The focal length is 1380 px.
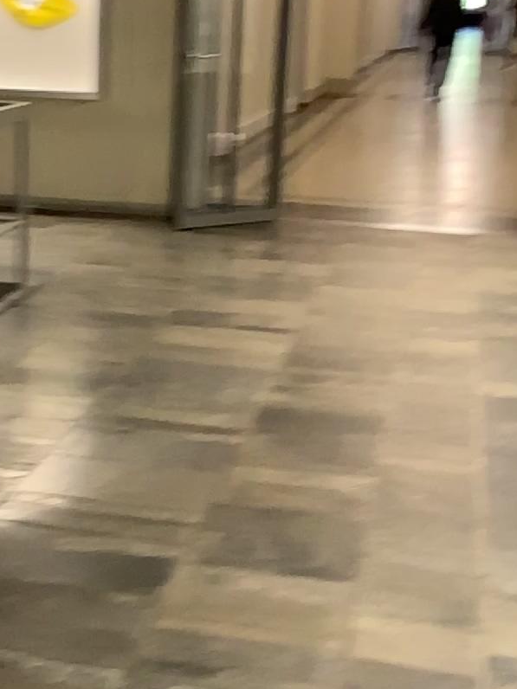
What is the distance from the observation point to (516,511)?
4071 millimetres

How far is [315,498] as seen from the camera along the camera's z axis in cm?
409

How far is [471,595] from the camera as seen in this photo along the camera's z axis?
11.5ft

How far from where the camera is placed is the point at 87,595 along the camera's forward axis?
335 cm
